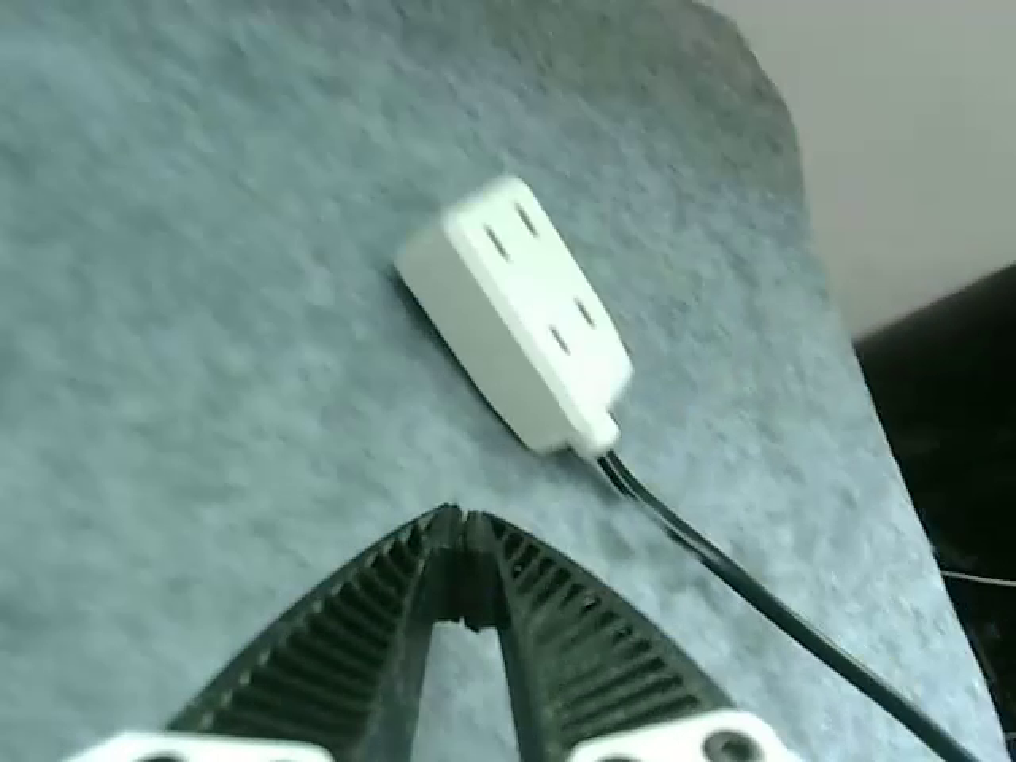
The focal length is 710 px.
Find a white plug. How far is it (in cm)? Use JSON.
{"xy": [492, 270], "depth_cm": 14.2}
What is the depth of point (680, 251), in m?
0.229
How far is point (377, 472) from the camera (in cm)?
13.5
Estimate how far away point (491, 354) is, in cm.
14.7
